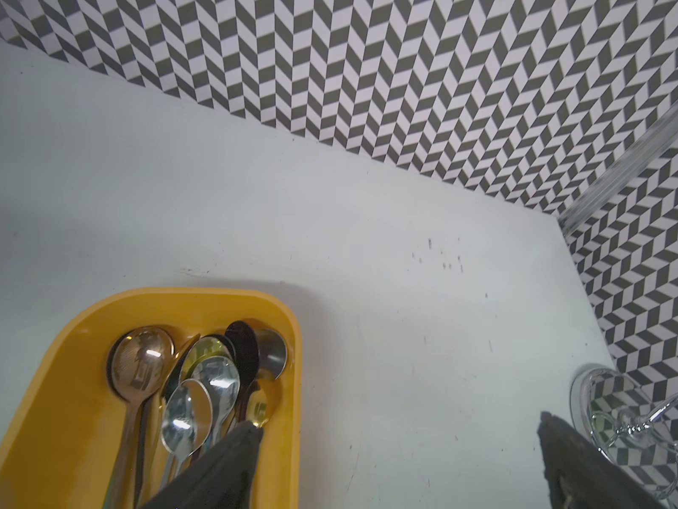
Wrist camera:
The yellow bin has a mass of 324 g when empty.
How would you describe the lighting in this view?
The lighting is soft and rather dim, with only faint shadows on the table.

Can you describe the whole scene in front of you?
A yellow bin holding a pile of spoons sits on the left of a white table. A clear glass-like object stands near the right edge, and much of the table between them is empty. Behind and beside the table is a surface with a grey-and-white geometric pattern.

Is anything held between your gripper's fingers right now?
No, the fingers are open with nothing between them.

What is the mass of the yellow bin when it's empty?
324 g

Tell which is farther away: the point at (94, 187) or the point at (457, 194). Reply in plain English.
I'd go with the point at (457, 194).

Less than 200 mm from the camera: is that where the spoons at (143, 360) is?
no

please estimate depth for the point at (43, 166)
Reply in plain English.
Approximately 393 mm.

